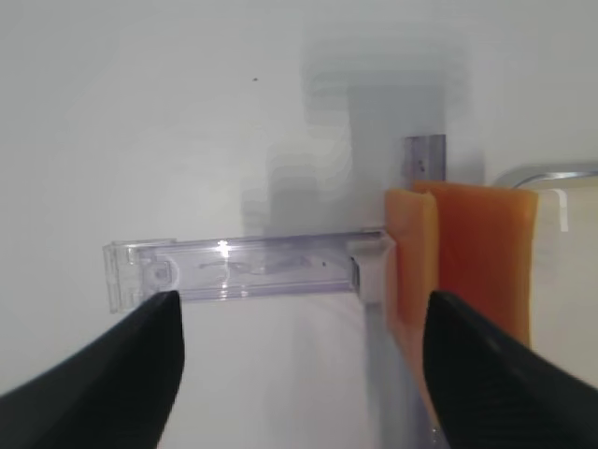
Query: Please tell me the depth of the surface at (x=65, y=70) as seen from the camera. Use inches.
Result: 10 inches.
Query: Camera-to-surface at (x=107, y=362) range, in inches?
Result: 3 inches.
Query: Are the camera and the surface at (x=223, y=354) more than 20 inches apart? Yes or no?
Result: No.
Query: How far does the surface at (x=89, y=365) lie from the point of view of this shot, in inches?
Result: 3 inches.
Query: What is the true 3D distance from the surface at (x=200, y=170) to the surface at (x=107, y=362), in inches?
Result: 7 inches.
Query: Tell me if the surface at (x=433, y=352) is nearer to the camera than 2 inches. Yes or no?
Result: No.
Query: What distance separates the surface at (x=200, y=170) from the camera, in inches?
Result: 10 inches.
